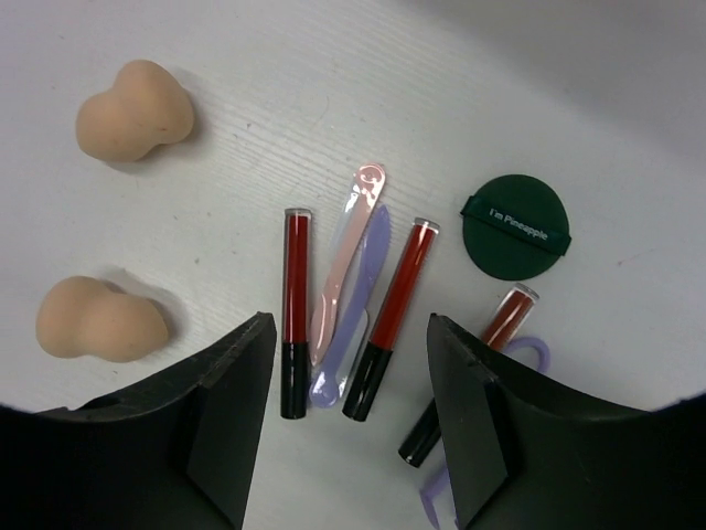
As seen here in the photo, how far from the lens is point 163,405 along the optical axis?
0.231 feet

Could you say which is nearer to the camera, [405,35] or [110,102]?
[110,102]

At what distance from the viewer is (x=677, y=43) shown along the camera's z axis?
8.40 inches

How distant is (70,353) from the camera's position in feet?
0.66

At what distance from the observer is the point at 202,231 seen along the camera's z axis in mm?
222

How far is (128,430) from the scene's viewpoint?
0.182 feet

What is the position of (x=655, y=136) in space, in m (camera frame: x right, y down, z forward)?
(0.153, -0.063, 0.215)

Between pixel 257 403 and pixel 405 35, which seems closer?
pixel 257 403

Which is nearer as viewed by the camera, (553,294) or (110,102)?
(110,102)

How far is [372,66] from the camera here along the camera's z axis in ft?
0.71

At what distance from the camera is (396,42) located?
217mm

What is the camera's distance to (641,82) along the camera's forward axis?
214 millimetres

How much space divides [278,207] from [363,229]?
45 millimetres

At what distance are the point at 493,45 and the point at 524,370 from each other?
0.601 feet

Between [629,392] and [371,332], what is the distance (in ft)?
0.44

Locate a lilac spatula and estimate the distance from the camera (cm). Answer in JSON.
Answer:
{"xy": [374, 252], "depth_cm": 21.9}

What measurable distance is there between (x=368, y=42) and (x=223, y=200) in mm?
108

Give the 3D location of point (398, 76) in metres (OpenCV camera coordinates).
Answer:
(0.025, -0.094, 0.217)

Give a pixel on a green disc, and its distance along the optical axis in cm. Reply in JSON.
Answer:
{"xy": [516, 226], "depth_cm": 21.0}
